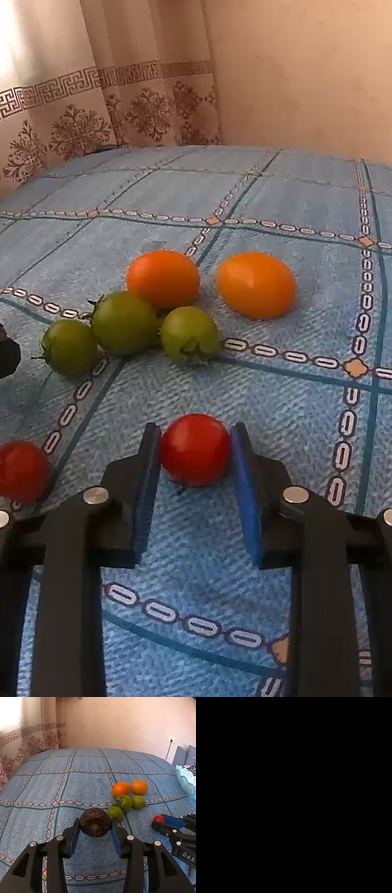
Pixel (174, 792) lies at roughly two hundred thirty-one millimetres from the camera.
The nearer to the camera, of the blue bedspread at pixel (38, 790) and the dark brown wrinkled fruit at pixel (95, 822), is the dark brown wrinkled fruit.
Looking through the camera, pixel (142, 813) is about one hundred seventy-five millimetres away.
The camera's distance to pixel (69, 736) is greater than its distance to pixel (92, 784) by six hundred eighty-nine millimetres.
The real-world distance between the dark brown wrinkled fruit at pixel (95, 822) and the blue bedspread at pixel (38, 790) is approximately one hundred seventy-three millimetres.
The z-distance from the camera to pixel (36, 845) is fifty-six millimetres.
